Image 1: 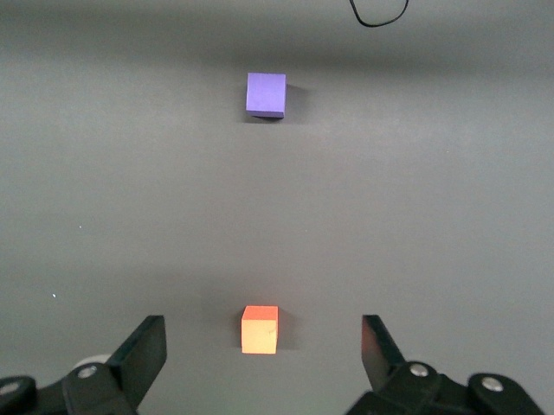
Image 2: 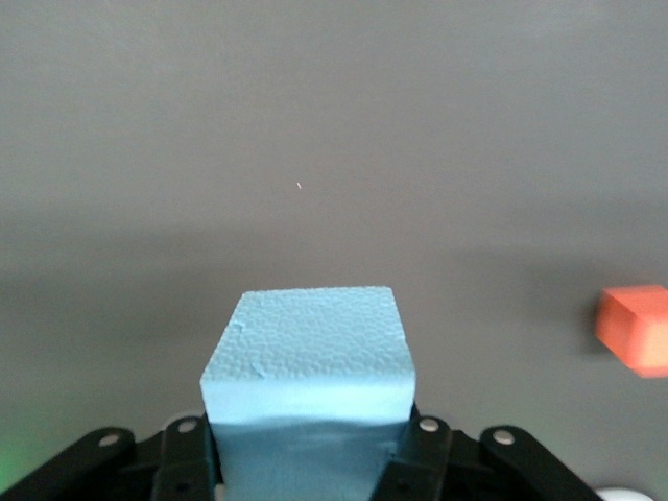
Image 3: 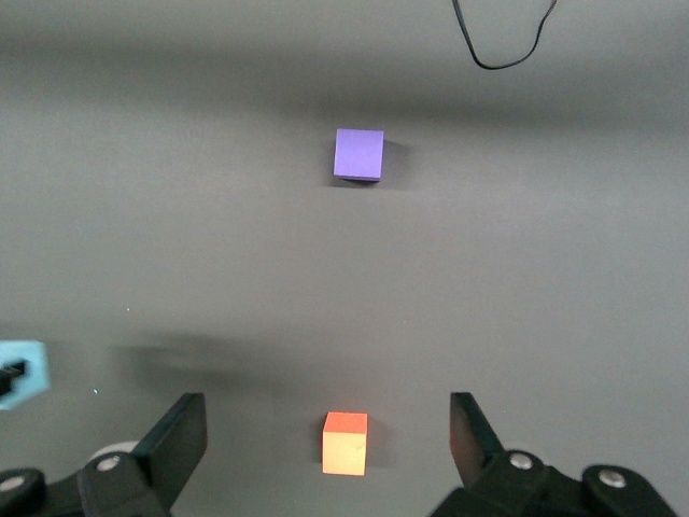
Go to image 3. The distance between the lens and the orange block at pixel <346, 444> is 0.580 meters.
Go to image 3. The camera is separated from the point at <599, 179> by 0.569 meters.
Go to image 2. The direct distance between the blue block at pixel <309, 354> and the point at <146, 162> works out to 0.364 meters.
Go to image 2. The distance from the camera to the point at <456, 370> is 0.478 meters.
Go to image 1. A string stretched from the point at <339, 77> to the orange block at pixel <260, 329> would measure 0.460 meters.
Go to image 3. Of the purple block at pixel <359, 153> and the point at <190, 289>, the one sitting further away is the point at <190, 289>.
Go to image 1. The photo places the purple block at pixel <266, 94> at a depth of 0.532 meters.
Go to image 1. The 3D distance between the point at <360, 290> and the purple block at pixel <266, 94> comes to 0.385 meters.
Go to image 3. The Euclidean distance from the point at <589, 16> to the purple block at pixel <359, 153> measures 0.360 meters.
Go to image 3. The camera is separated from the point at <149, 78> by 0.606 meters.
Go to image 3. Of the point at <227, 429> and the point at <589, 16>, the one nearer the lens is the point at <589, 16>.
